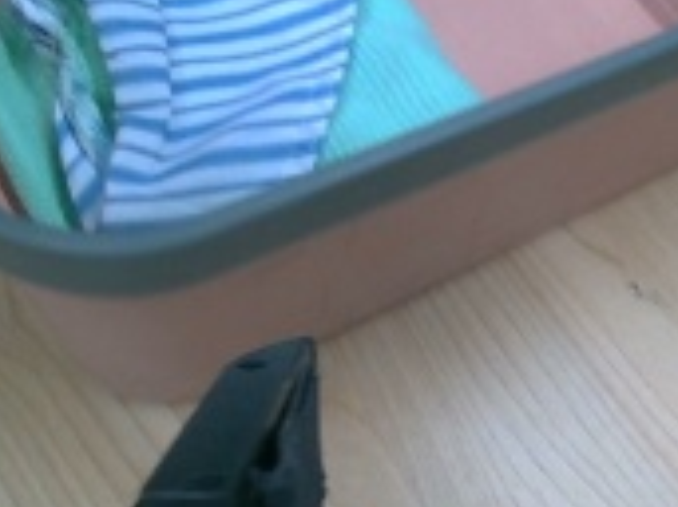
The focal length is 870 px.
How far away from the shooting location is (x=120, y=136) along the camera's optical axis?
0.770ft

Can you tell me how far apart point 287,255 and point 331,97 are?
3.03 inches

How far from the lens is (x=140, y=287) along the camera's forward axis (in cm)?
15.8

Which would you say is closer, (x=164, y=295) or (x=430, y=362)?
(x=164, y=295)

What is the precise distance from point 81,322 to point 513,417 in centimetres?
11.5

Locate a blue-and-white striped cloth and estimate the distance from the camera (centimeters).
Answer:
[192, 33], 25.9 centimeters

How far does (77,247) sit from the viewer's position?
152mm

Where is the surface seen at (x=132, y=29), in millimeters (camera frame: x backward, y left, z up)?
(-246, 54, 59)

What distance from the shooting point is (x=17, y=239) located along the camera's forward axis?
15.2 cm

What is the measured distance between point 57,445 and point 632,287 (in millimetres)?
168

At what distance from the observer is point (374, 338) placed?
0.798 ft

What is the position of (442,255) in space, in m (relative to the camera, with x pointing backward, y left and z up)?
(-0.233, -0.028, -0.001)

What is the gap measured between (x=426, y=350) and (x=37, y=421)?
0.337 feet

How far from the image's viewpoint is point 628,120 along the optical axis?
0.721 feet

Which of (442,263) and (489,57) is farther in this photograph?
(489,57)

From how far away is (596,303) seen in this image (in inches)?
9.96

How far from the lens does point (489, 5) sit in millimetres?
310

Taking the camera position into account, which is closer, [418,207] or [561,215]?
[418,207]
